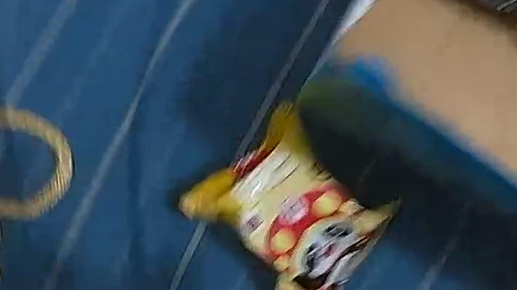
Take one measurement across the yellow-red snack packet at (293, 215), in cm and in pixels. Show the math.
True size: about 8.6 cm
Edge pixels: (240, 159), (349, 276)
Size in the image = sqrt((349 - 240)^2 + (276 - 159)^2) = 160 px
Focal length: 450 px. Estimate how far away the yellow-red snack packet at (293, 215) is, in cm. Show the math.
Distance = focal length * true size / size in the image = 450 * 8.6 / 160 = 24.2 cm
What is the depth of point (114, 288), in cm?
23.3
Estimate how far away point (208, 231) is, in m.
0.244
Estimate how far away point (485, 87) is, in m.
0.274
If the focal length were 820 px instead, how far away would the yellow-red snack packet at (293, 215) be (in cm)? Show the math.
Distance = focal length * true size / size in the image = 820 * 8.6 / 160 = 44.1 cm
